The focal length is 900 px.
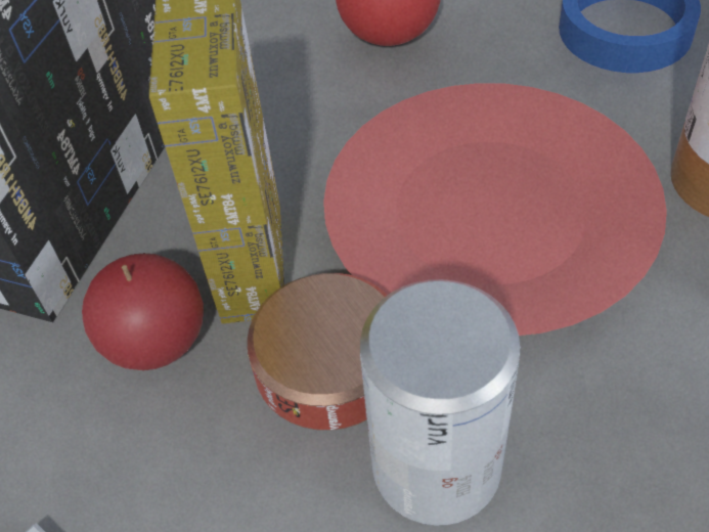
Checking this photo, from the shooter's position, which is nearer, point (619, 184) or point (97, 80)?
point (97, 80)

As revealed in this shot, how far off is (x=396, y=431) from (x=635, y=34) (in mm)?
424

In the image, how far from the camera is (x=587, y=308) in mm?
501

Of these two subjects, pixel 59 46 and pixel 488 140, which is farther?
pixel 488 140

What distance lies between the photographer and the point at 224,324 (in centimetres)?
52.9

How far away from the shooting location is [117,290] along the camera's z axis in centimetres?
47.4

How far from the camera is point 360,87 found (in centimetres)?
65.0

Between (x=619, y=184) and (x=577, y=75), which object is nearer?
(x=619, y=184)

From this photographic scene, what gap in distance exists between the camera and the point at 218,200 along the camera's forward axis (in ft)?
1.461

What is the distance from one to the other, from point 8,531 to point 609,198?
39.2 cm

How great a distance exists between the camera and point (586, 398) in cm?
48.4

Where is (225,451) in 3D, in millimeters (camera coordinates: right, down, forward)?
(-69, 99, 478)

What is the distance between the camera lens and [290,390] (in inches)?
18.07

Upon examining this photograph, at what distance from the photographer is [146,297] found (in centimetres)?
47.2

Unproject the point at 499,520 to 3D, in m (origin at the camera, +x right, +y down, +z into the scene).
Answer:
(0.072, 0.126, 0.445)

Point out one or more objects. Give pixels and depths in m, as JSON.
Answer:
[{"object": "box", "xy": [217, 137], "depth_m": 0.413}, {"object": "can", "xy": [438, 398], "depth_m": 0.351}]

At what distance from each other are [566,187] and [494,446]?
23.1 centimetres

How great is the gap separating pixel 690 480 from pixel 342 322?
194 millimetres
